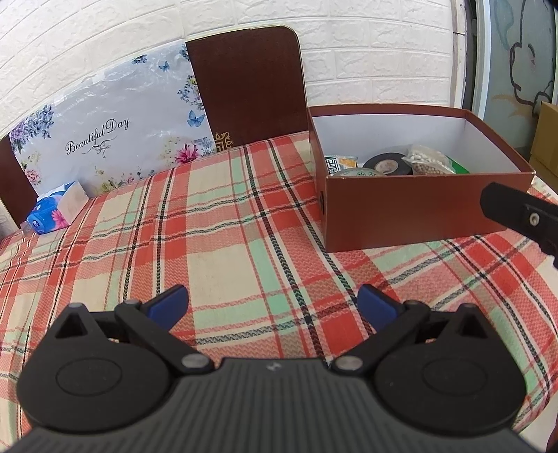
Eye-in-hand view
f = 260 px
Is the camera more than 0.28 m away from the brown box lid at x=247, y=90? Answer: Yes
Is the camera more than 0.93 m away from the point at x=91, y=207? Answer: No
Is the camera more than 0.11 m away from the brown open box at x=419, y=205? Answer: Yes
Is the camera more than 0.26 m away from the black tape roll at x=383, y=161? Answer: Yes
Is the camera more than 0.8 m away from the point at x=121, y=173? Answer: No
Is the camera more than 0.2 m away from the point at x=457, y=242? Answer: Yes
